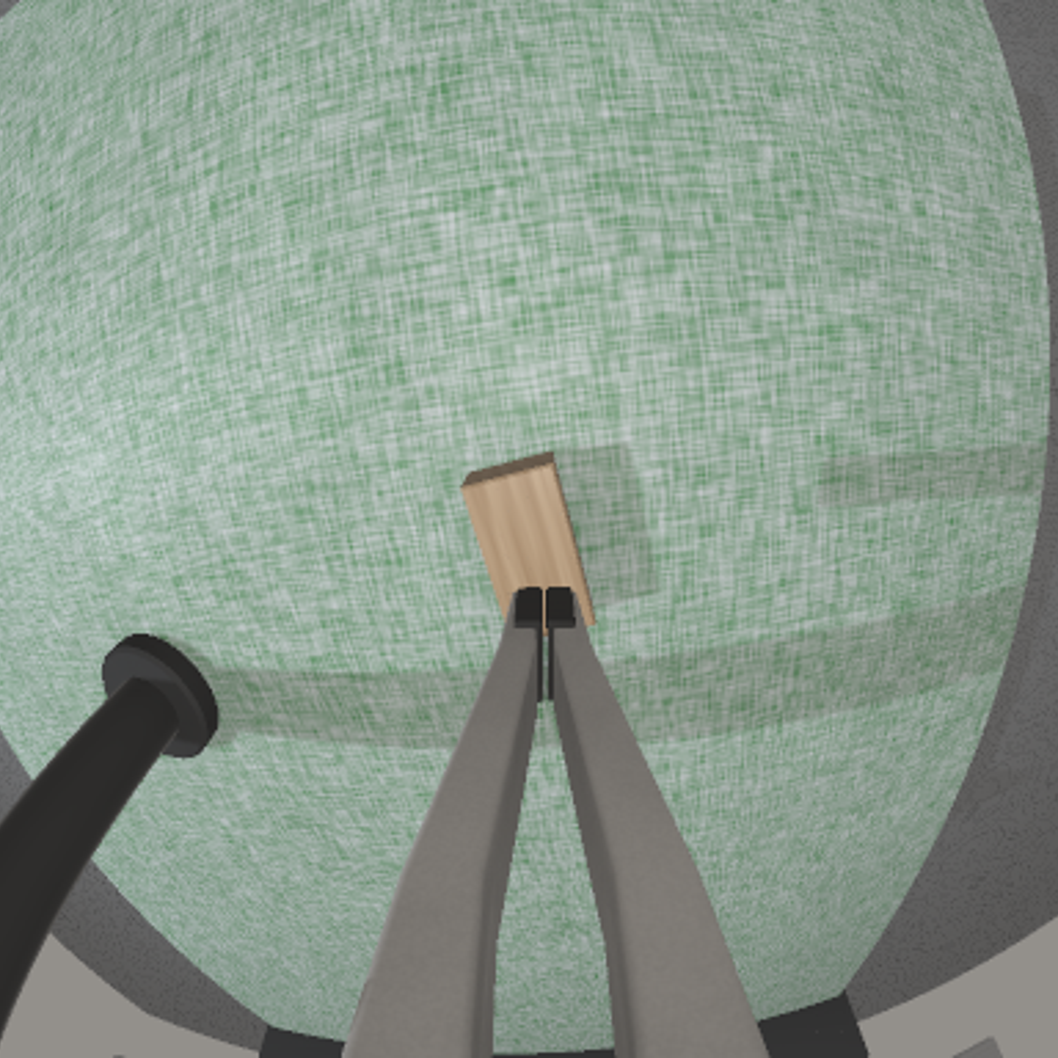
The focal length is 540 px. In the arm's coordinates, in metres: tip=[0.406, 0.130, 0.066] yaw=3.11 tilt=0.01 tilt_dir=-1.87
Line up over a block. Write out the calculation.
Block: at (527, 530)
Where the gripper would land: (542, 527)
Error right in the image ≈ -0.006 m
Error up in the image ≈ -0.001 m
Image right, in the arm's axes = (cos(yaw), sin(yaw)) = (cos(3.11), sin(3.11)) = (-1.000, 0.032)
Image up, in the arm's axes = (-sin(yaw), cos(yaw)) = (-0.032, -1.000)
Move = error right · image right + error up · image up = -0.006 · (-1.000, 0.032) + (-0.001) · (-0.032, -1.000) = (0.006, 0.001) m
Target = tip + move = (0.406, 0.130) + (0.006, 0.001) = (0.412, 0.131) m
Distance to move = √(0.006² + 0.001²) = 0.006 m
Lined up to begin with (within 0.02 m)? 0.006 < 0.02, so yes
